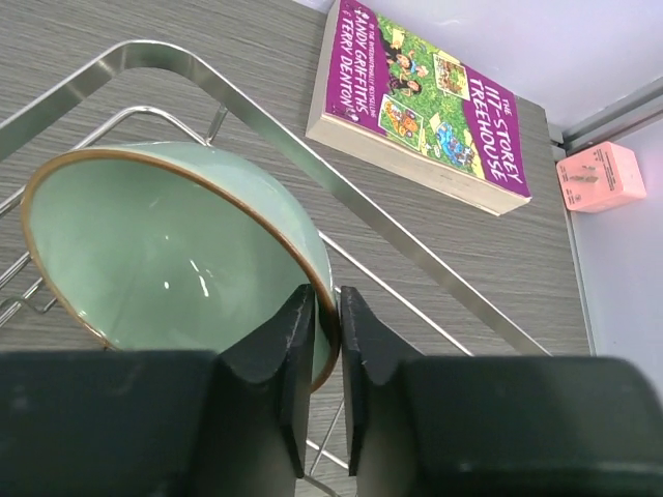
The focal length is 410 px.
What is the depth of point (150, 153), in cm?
11.0
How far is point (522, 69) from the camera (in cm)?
41.2
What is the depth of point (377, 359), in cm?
8.1
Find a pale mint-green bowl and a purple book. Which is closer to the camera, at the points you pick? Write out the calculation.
Pale mint-green bowl: pixel (169, 243), depth ≈ 16.2 cm
Purple book: pixel (397, 88), depth ≈ 31.9 cm
Comparison: 16.2 < 31.9
Closer: pale mint-green bowl
